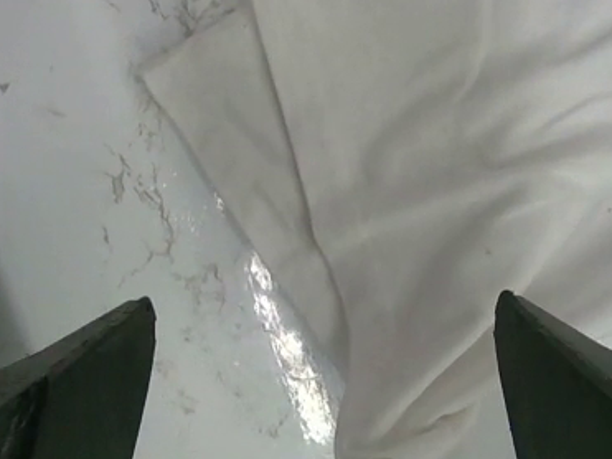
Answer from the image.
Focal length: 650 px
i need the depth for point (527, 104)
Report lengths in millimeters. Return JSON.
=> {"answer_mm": 267}
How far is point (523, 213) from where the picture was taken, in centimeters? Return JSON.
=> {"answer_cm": 24.7}
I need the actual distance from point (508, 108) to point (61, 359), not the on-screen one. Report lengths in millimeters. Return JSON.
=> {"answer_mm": 216}
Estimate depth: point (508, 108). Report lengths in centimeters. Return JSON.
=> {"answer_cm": 26.7}
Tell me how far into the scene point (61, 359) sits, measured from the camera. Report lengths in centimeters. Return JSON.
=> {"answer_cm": 10.6}
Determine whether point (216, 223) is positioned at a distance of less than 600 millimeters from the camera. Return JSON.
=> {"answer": true}
